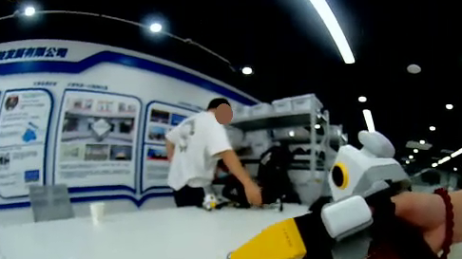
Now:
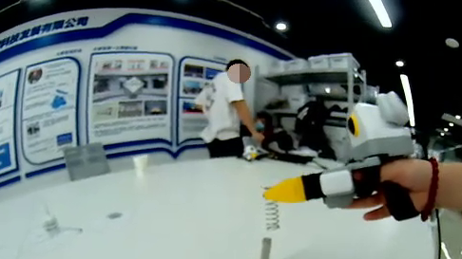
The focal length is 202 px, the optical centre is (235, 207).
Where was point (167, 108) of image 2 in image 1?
[132, 154]
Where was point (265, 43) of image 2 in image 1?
[230, 88]
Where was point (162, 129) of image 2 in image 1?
[126, 175]
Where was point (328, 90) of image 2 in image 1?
[292, 133]
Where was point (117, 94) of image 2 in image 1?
[85, 135]
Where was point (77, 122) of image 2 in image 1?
[45, 160]
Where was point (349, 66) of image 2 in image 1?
[312, 107]
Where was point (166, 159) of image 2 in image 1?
[129, 207]
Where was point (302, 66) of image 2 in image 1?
[266, 111]
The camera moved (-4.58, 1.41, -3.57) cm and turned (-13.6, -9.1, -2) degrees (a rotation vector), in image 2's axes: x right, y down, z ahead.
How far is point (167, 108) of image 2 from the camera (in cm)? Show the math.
Match in image 1: (132, 154)
Lens distortion: too large to triangulate
Depth by eye: about 197.5 cm
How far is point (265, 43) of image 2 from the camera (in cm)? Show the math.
Match in image 1: (230, 88)
Lens distortion: too large to triangulate
Depth by eye: about 239.7 cm
